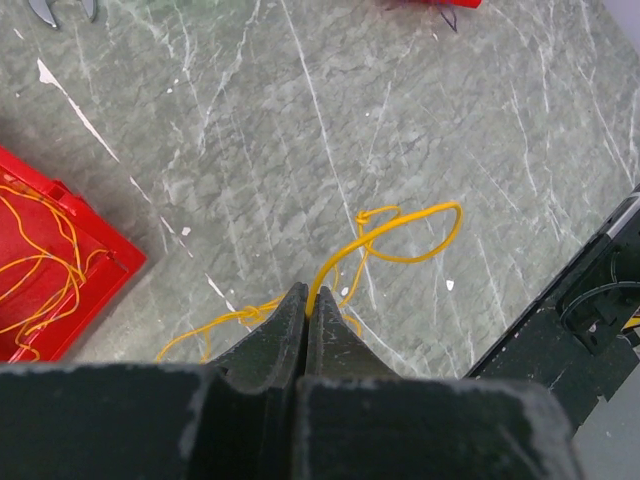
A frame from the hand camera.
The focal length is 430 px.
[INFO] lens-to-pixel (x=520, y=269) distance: 43.5 centimetres
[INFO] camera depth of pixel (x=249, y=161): 37.6 centimetres
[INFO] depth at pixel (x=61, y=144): 33.7 centimetres
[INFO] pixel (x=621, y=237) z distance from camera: 46.9 centimetres
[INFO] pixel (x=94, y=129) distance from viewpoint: 34.6 centimetres
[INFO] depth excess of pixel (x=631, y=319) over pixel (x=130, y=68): 9.9 centimetres
